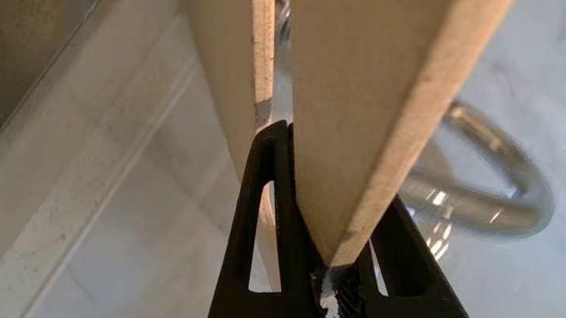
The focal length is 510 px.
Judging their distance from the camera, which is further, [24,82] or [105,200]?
[105,200]

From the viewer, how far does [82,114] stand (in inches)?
16.42

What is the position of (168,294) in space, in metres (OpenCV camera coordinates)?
(-0.100, 0.118, 0.435)

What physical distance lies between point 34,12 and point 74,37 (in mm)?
37

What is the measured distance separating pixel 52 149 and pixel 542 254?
422 mm

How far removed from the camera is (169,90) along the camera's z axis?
18.42 inches

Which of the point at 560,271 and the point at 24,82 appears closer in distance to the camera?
the point at 24,82

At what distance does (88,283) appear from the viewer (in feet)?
1.427

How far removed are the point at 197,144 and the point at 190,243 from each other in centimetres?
9.0

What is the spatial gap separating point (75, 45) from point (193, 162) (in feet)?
0.470

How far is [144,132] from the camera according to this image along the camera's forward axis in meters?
0.460

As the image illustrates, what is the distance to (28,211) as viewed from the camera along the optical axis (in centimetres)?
41.8

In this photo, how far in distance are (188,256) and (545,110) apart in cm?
34.9

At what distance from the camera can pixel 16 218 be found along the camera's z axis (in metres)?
0.406

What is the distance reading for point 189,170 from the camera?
45.7 centimetres

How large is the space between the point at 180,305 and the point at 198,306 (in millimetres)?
15

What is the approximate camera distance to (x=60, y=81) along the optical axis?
0.371 metres

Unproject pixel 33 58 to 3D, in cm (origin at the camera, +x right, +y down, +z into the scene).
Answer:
(-18.8, -7.6, 37.0)

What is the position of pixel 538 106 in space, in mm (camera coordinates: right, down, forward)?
(233, -48, 469)

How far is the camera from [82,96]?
40.4cm

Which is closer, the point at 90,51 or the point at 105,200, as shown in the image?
the point at 90,51
